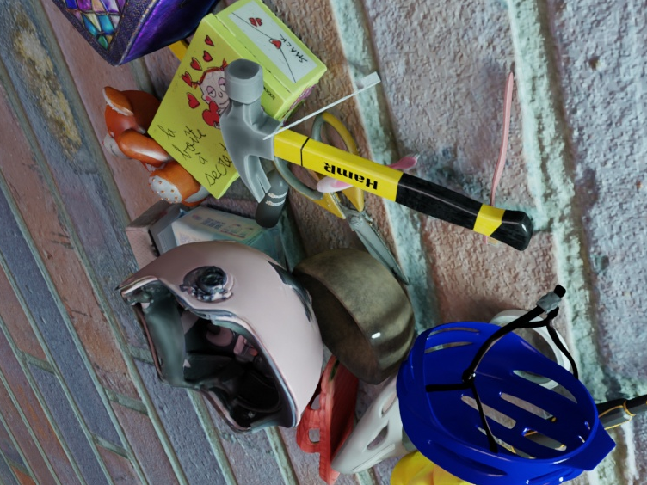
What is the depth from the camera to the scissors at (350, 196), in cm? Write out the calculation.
Edge pixels: (277, 158), (406, 285)
Physical size across the line of sight ≈ 20.0 cm
Size in the image = √((406 - 277)² + (285 - 158)²) = 181 px
Focal length ≈ 790 px
Depth = focal length × physical size / size in the image = 790 × 20.0 / 181 = 87.3 cm
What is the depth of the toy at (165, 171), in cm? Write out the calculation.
Edge pixels: (110, 86), (173, 203)
Physical size across the line of sight ≈ 16.8 cm
Size in the image = √((173 - 110)² + (203 - 86)²) = 133 px
Depth = focal length × physical size / size in the image = 790 × 16.8 / 133 = 99.8 cm
